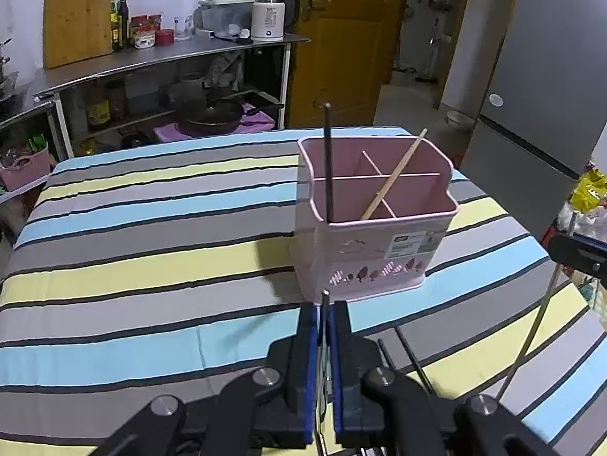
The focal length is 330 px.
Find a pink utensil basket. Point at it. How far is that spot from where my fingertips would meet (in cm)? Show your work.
Where the fingertips would meet: at (321, 312), depth ≈ 13.1 cm
Pink utensil basket: at (351, 258), depth ≈ 30.3 cm
Ahead = object depth - fingertip depth = 30.3 - 13.1 = 17.2 cm
Right of the fingertips ≈ 2.8 cm
Down from the fingertips ≈ -0.5 cm
Straight-line distance = √(ahead² + right² + down²) = √(17.2² + 2.8² + (-0.5)²) = 17.4 cm
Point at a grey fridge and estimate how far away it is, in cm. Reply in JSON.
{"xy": [568, 47], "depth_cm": 78.1}
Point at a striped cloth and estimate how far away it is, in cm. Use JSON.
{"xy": [152, 277], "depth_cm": 32.1}
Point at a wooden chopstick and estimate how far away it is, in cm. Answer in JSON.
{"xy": [410, 151], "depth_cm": 29.9}
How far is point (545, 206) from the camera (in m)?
1.107
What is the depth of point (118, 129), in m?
1.314
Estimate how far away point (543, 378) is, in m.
0.280
